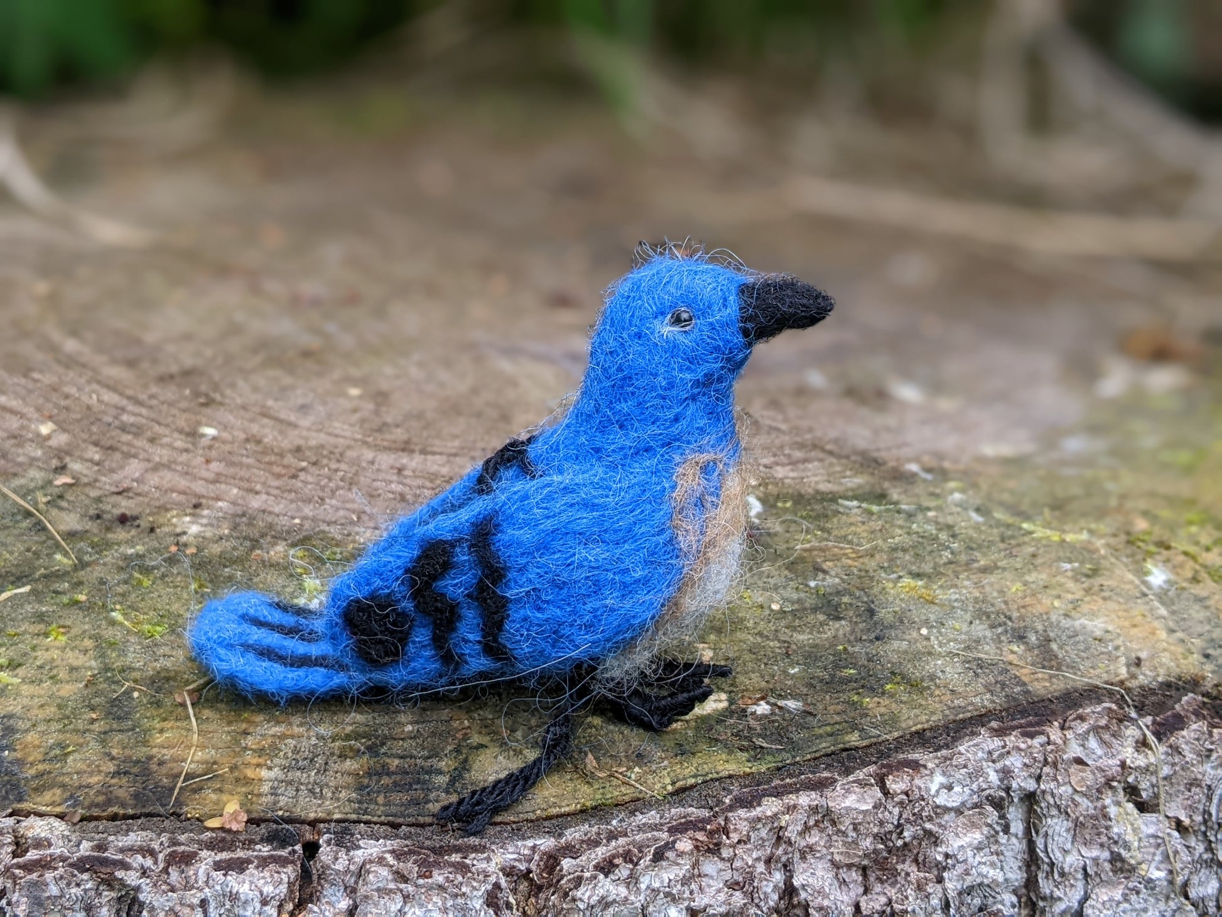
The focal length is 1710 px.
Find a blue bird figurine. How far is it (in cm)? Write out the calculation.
Position in the image: (555, 536)
Opposite edges: (271, 697), (829, 301)
Span in the image = √((829 - 271)² + (697 - 301)²) = 684 px
Physical span ≈ 10.0 cm
Distance from the camera = focal length · physical span / span in the image = 1710 · 10.0 / 684 = 25.0 cm
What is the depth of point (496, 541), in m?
0.24
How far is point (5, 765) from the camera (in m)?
0.24
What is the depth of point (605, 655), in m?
0.25
